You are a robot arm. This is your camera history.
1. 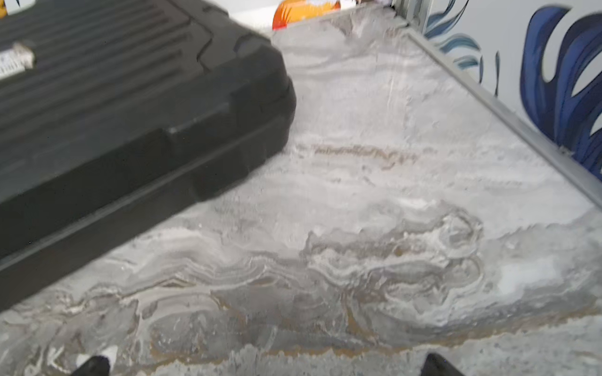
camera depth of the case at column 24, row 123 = 15.1 cm.
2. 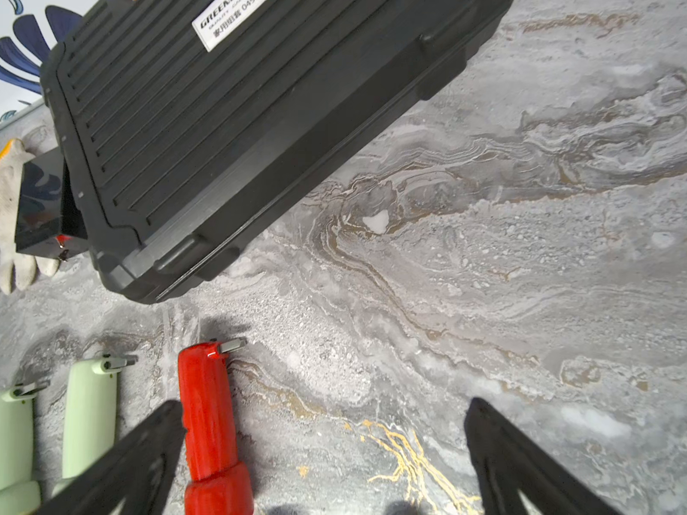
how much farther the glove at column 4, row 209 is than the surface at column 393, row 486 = 13.2 cm.
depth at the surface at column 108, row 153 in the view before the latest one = 14.9 cm.
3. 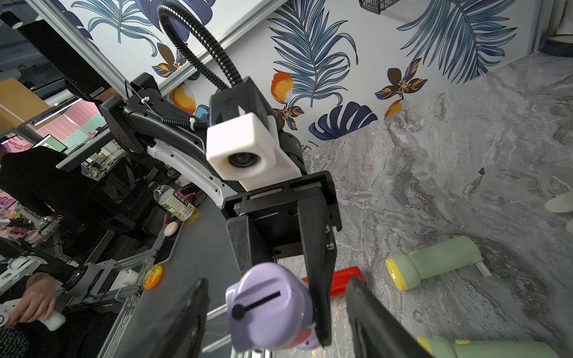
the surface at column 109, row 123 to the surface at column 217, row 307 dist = 41.8 cm.
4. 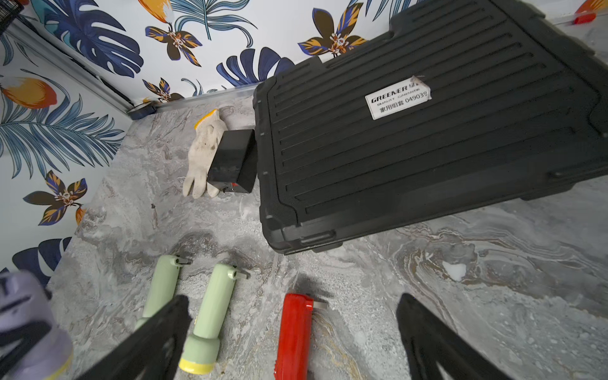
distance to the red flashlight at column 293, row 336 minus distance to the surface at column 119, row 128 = -44.8 cm.
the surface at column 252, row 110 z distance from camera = 46.9 cm.
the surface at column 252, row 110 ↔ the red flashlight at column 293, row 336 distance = 39.9 cm.
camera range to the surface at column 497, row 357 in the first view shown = 15.7 cm.
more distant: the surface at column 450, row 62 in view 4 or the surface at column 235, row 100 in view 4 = The surface at column 235, row 100 in view 4.
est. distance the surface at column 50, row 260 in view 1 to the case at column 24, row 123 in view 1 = 6.9 cm.
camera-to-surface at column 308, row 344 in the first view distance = 15.8 cm.
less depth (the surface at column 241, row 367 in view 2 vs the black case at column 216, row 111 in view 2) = The black case at column 216, row 111 in view 2.
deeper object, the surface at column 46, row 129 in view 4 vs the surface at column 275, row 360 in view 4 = The surface at column 46, row 129 in view 4.
